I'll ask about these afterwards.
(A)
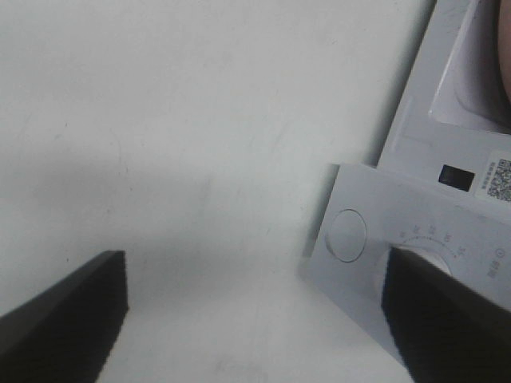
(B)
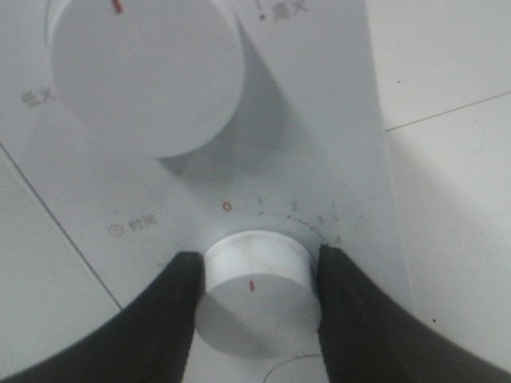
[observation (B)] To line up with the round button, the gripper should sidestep left.
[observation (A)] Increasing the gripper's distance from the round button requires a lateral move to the left.
